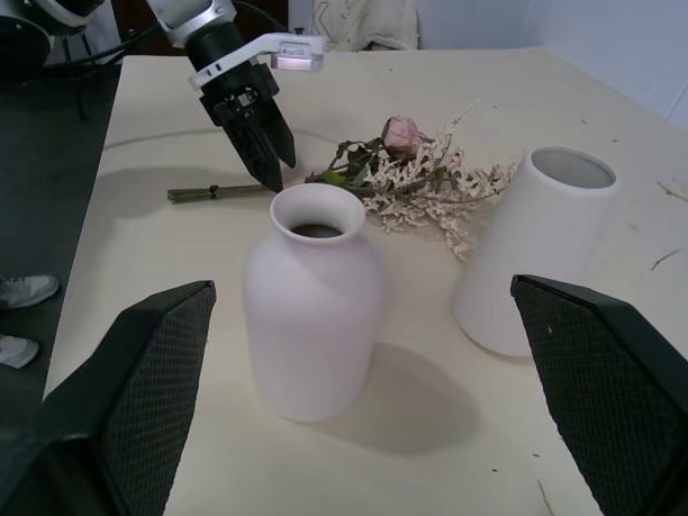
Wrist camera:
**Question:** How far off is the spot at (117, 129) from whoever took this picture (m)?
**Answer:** About 0.507 metres.

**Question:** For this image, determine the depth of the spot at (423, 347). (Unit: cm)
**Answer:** About 31.9 centimetres.

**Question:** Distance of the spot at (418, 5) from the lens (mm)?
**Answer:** About 1231 millimetres.

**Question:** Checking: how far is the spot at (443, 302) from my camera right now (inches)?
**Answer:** About 13.9 inches.

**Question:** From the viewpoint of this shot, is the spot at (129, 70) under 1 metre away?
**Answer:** Yes.

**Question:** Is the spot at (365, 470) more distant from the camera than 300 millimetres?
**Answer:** No.

